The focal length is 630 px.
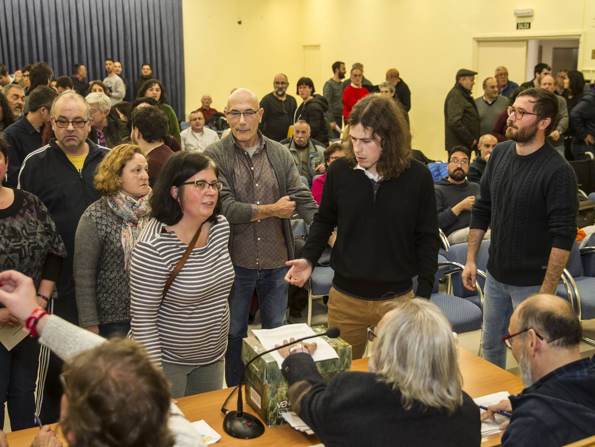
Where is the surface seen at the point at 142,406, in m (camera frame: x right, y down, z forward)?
(-0.29, 0.34, 1.17)

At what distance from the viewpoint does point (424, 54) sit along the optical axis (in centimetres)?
1101

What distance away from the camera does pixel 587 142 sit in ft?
26.3

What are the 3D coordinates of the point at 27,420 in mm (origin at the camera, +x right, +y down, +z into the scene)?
(-1187, 864, 2795)

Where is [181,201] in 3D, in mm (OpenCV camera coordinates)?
(-423, -80, 2311)

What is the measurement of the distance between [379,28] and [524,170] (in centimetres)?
954

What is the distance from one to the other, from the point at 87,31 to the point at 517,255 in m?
11.0

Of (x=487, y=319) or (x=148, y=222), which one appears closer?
(x=148, y=222)

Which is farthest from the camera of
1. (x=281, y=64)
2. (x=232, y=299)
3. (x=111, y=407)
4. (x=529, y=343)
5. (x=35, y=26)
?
(x=281, y=64)

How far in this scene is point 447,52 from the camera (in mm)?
10621

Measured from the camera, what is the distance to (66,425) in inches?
47.4

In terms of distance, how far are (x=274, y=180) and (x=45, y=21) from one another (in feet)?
33.2

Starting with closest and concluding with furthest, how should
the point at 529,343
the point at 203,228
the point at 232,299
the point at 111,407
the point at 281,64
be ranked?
1. the point at 111,407
2. the point at 529,343
3. the point at 203,228
4. the point at 232,299
5. the point at 281,64

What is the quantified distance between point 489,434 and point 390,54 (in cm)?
1034

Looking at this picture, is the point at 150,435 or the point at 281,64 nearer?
the point at 150,435

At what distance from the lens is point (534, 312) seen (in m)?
2.01

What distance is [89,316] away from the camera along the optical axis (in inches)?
106

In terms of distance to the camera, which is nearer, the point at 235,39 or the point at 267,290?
the point at 267,290

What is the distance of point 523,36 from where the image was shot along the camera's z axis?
953 centimetres

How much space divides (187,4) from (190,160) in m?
11.5

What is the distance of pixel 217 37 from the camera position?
13266mm

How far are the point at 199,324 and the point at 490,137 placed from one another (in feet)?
14.1

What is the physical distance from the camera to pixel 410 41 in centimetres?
1123
